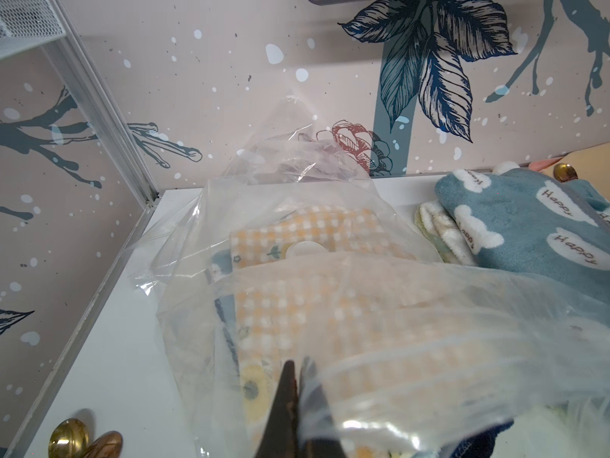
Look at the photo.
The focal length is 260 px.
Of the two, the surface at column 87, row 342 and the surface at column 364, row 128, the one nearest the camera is the surface at column 87, row 342.
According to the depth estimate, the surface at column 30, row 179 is 37 cm from the camera.
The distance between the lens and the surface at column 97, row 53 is 44 cm.
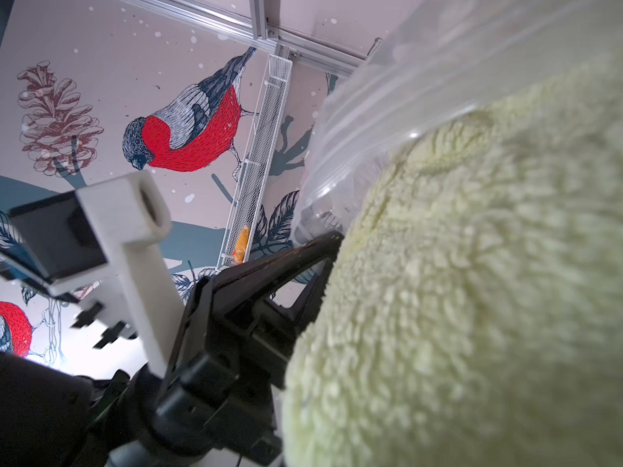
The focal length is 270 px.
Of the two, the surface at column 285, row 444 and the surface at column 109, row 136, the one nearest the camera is the surface at column 285, row 444.
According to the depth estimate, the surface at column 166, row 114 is 66 cm from the camera.
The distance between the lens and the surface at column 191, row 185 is 66 cm.
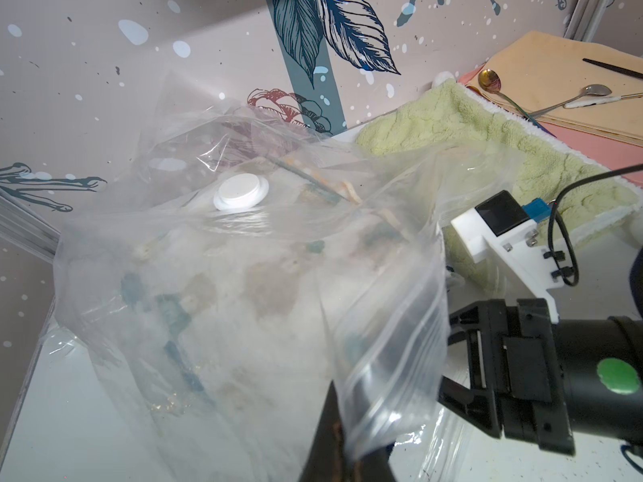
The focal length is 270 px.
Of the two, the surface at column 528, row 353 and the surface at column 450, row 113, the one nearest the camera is the surface at column 528, row 353.
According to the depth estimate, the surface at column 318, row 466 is 6 cm from the camera.
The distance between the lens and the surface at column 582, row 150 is 38 cm.
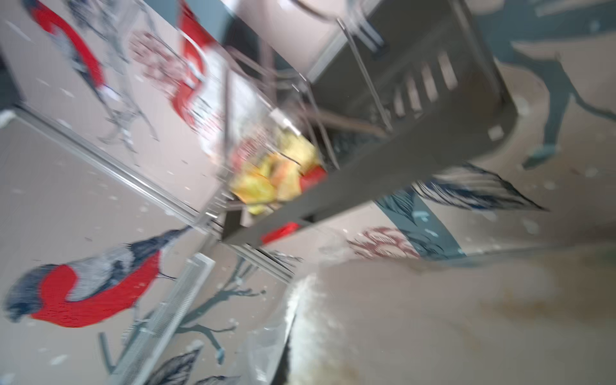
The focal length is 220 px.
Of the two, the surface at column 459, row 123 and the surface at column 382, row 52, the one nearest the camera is the surface at column 459, row 123.
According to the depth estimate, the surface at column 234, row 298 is 76 cm from the camera.
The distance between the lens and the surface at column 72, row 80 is 47 cm.
